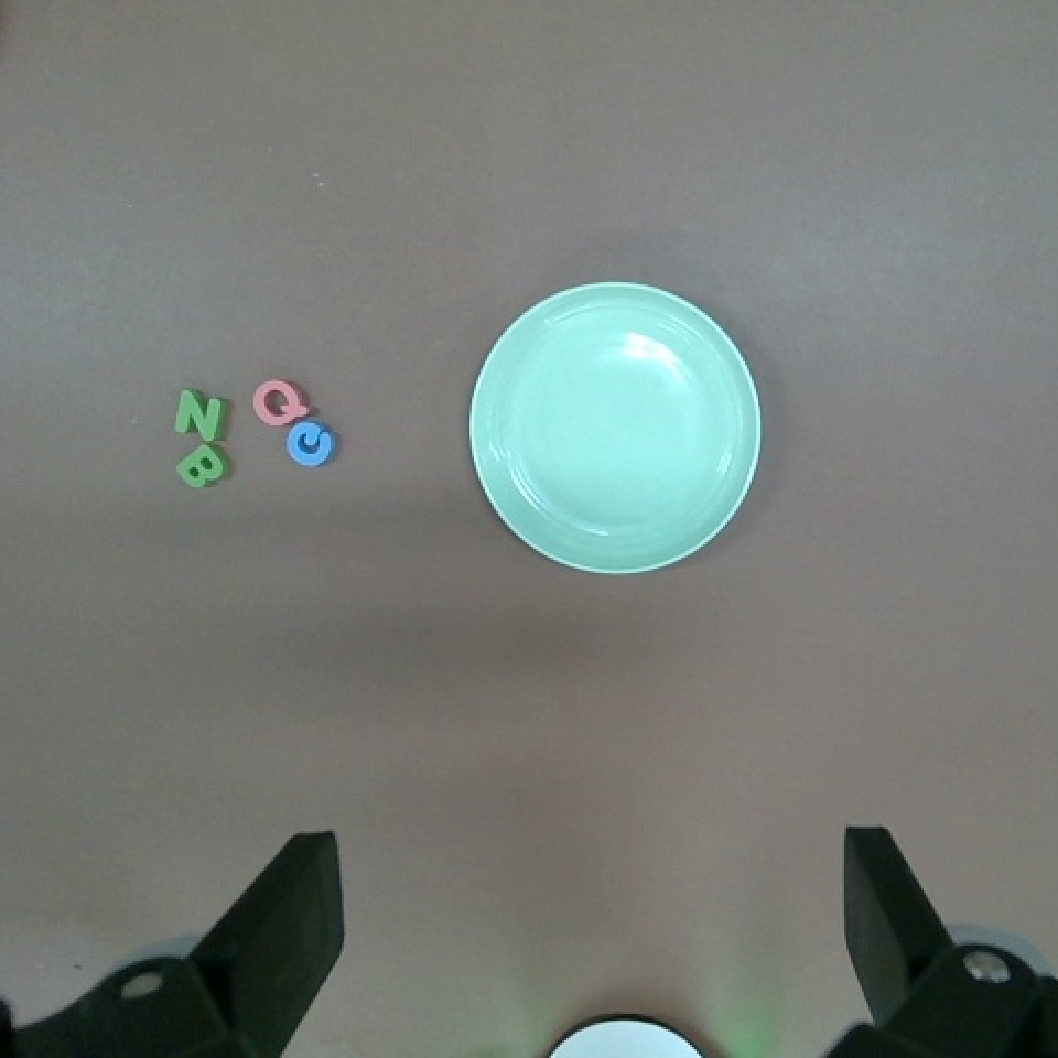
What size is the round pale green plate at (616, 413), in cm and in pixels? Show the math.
True size ≈ 19.7 cm
Opposite edges: (470, 427), (759, 427)
Size in pixels = 759 − 470 = 289 px
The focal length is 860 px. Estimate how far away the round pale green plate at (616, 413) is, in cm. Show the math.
Depth = focal length × true size / size in pixels = 860 × 19.7 / 289 = 58.6 cm
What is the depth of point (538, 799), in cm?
66.1
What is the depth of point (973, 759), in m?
0.645
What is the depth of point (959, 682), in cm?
63.4
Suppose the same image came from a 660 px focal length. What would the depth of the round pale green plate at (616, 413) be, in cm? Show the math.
Depth = focal length × true size / size in pixels = 660 × 19.7 / 289 = 45.0 cm
